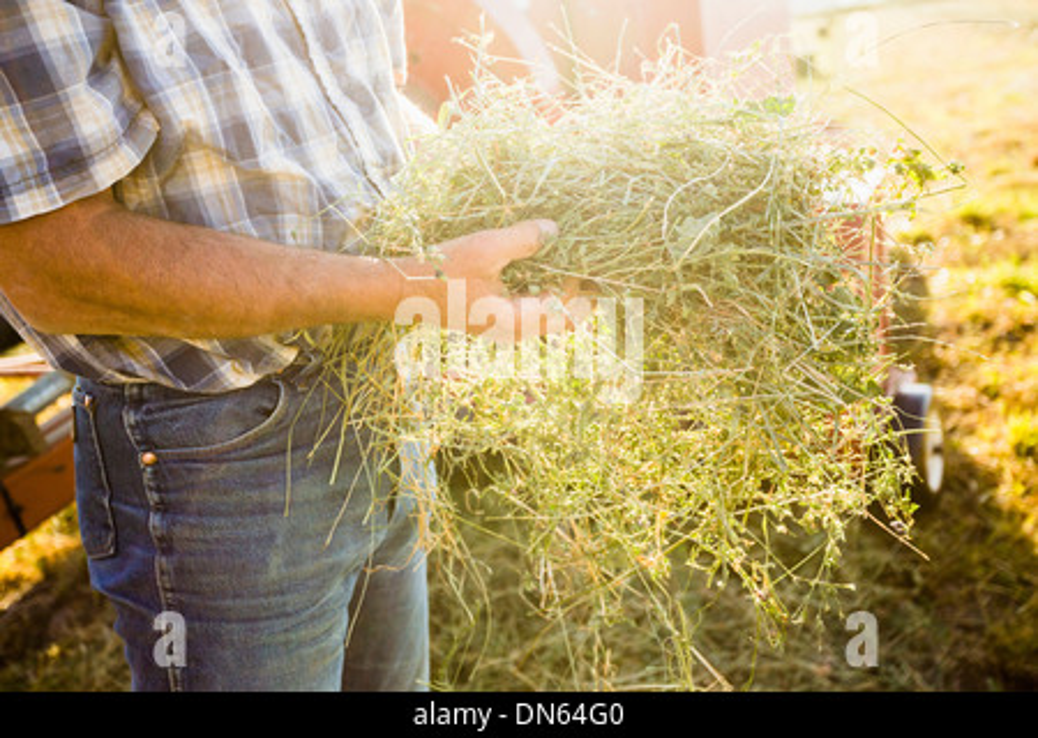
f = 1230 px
From the camera, how far is the surface at 506,291? (in cm) -> 113.6
From where this photo was taken, how far away is the bundle of alfalfa at 658,354? (in cm) -> 117.3
Could you estimate how far the blue jeans at 250,540 is from the camera? (in cm) -> 118.6
Estimate the camera's range to the jeans pocket at 91,480. (in cm) -> 122.2
Estimate how far the blue jeans at 250,540 lies from the surface at 328,72 in the physical scene. (in cm) -> 45.5
Depth reading at the surface at 328,72? (in cm) -> 117.1
